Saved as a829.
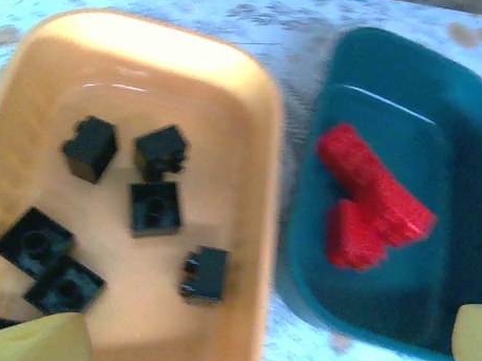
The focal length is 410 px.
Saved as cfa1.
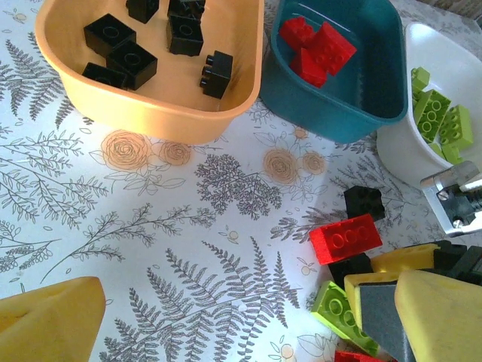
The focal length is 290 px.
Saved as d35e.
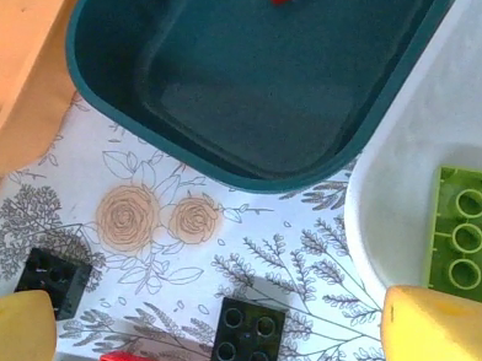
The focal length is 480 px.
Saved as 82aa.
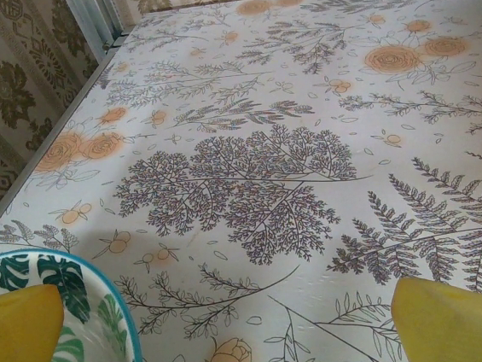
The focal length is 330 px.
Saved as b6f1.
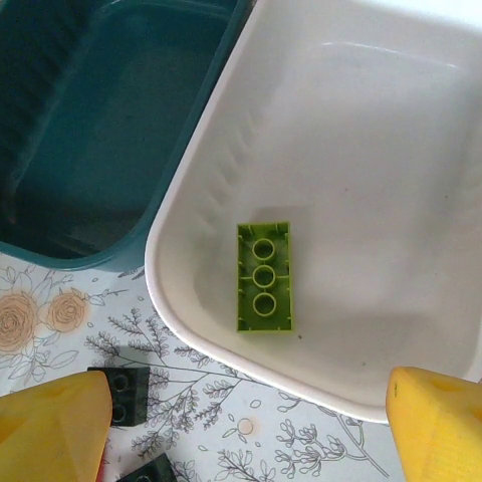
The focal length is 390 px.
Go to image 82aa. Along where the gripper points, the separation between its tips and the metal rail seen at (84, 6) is 15.8 inches.
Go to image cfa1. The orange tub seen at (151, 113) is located 6.3 inches from the end effector's fingertips.
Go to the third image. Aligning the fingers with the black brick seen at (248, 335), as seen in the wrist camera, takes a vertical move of 4.5 inches down.
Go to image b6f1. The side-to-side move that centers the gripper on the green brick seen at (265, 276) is 0.5 inches right.
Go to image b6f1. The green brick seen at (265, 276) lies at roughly 9.0 inches from the camera.
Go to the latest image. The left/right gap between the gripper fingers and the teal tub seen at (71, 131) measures 5.2 inches left.
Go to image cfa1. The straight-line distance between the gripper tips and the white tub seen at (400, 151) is 11.5 inches.
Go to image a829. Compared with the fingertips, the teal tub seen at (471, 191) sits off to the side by 6.7 inches right.
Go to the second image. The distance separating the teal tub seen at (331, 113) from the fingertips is 9.2 inches.
